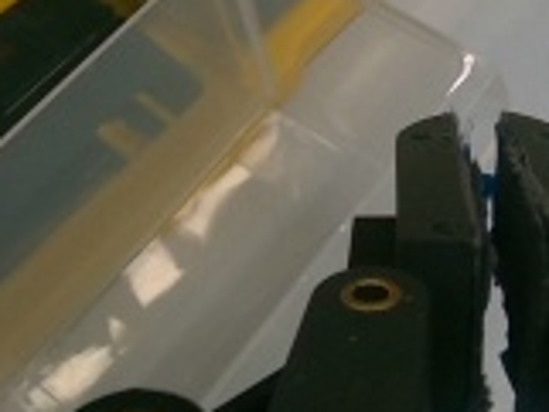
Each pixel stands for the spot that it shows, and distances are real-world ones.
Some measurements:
The distance from point <93, 314> to point <18, 69> is 82 mm.
The distance from point <213, 117> to point <410, 154> is 130 mm.
The distance from point <421, 32> to point <421, 165> is 65 mm.
From where the picture was taken, point <421, 32> is about 149 mm away.
Of point <18, 69> and point <410, 154>, the one with the larger depth is point <18, 69>.
From the lens, point <59, 263> is about 206 mm away.
The estimated depth of point <93, 314> from the camera is 248 mm.
